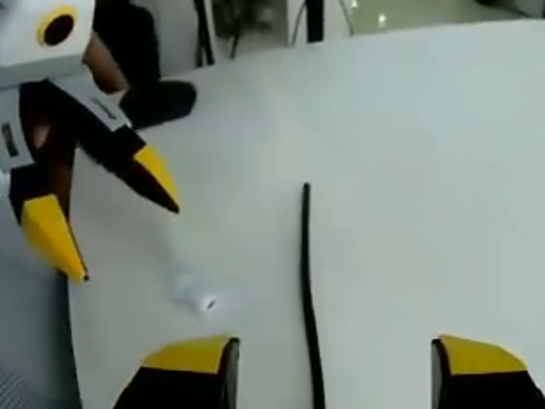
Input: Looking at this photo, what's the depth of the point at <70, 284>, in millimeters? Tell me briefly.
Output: The point at <70, 284> appears at a camera distance of 274 mm.
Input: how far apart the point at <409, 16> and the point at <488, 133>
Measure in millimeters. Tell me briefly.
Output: The 3D distance between the point at <409, 16> and the point at <488, 133> comes to 2624 mm.
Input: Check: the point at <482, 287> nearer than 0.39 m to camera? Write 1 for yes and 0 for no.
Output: 1
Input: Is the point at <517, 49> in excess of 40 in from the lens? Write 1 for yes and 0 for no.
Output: 0
